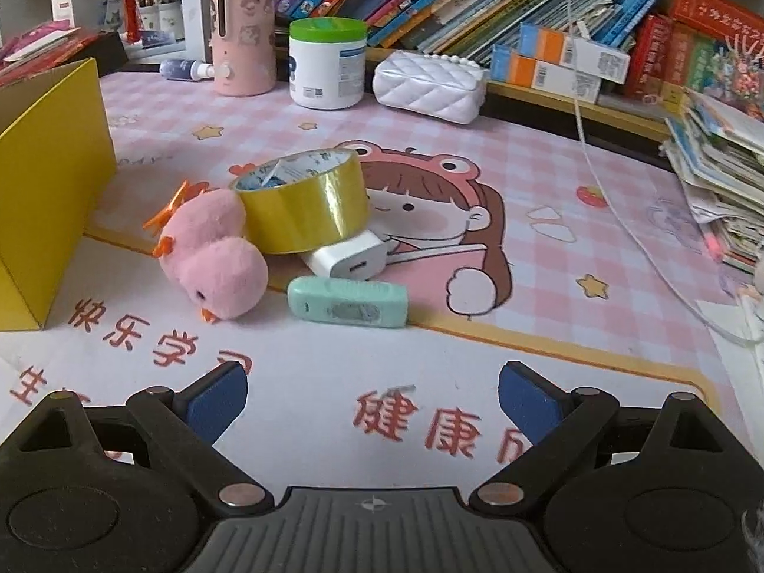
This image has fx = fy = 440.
Give the pixel coordinates of a green-lidded jar. (Use null if it's out of view.) <328, 62>
Do you have the mint green case in sight? Yes.
Give the pixel coordinates of the white charger. (Use null if it's out of view.) <347, 259>
Give a pixel on the tape roll, and its distance along the optical axis in millimetres. (Use null if it's out of view.) <306, 215>, 265 millimeters
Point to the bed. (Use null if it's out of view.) null
